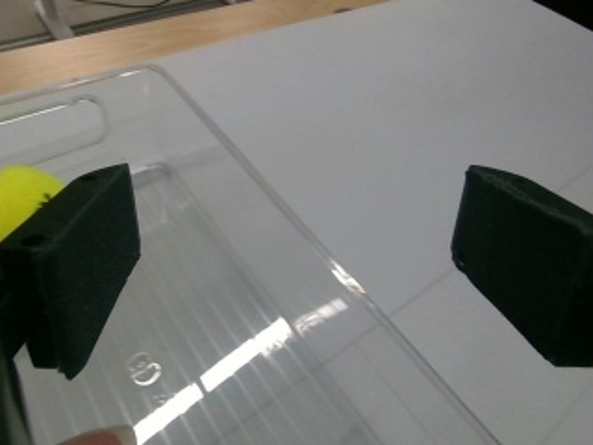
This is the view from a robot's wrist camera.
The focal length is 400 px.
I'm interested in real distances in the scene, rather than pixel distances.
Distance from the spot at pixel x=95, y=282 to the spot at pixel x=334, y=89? 13 inches
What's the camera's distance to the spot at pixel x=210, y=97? 13 inches
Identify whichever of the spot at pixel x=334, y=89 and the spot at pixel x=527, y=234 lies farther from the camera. the spot at pixel x=334, y=89
